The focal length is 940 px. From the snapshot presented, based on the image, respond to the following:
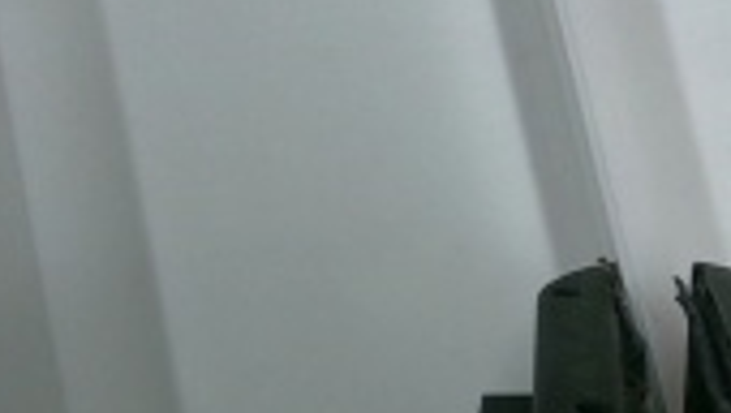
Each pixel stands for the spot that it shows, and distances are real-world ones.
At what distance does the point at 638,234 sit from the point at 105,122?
2.60 inches

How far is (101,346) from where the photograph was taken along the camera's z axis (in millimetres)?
118

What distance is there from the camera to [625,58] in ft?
0.35

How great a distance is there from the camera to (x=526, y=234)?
0.11 meters

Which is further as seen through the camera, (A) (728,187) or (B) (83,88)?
(B) (83,88)

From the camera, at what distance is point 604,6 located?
0.356 feet

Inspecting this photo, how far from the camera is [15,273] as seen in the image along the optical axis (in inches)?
4.60

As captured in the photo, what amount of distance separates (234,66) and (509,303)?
1.75 inches

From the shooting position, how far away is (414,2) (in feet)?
0.38

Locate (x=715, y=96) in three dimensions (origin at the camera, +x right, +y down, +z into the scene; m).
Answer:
(0.040, -0.013, 0.104)

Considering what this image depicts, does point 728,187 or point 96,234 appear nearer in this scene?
point 728,187

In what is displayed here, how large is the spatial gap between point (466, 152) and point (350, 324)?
2.4 cm

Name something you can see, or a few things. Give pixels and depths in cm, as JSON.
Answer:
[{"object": "divider", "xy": [561, 45], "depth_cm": 10.6}]

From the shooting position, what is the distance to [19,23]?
13.0cm

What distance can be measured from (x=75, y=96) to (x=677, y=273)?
7.6cm

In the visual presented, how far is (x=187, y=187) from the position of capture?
0.12m

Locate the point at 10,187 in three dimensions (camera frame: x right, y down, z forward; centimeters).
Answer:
(-4.0, -0.2, 12.2)
